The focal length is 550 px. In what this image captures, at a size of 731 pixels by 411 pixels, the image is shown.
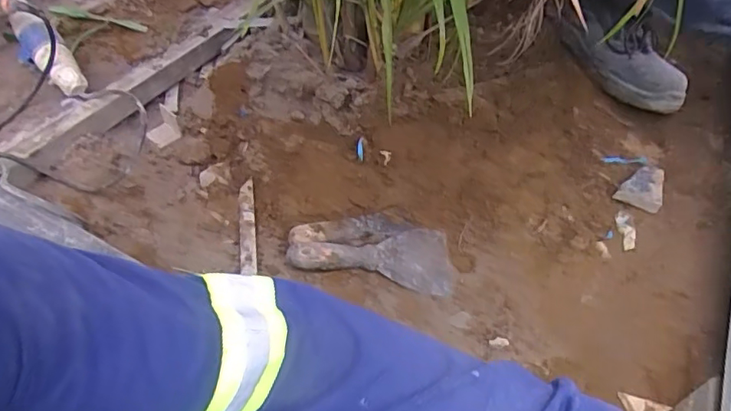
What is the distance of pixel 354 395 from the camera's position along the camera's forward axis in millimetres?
369

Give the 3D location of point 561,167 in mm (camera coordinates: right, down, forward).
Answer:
(277, -54, 776)

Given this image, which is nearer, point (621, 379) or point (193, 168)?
point (621, 379)

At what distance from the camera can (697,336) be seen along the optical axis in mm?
616

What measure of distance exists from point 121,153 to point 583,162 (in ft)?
2.156

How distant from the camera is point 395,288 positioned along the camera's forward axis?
66.4cm

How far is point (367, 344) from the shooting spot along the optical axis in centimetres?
37.9

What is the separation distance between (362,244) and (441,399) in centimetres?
32.6

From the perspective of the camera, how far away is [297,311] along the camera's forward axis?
371 mm

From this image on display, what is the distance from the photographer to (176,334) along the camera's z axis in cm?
30.3

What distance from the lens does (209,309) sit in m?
0.327

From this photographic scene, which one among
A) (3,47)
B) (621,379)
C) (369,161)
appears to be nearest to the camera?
(621,379)

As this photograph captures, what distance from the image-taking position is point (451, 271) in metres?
0.688

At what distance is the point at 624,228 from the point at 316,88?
45.2 cm

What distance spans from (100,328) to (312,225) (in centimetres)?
42.2

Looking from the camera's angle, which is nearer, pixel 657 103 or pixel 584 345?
pixel 584 345

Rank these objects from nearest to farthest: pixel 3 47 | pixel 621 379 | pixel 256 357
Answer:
pixel 256 357
pixel 621 379
pixel 3 47

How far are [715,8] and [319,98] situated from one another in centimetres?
48.1

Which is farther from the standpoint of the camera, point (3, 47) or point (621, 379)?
point (3, 47)

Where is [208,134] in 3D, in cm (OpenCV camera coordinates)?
(-23.1, -10.4, 80.3)

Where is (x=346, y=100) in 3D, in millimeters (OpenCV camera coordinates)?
(-27, -150, 785)

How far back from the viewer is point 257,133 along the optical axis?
0.785m

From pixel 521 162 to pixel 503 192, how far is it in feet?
0.179
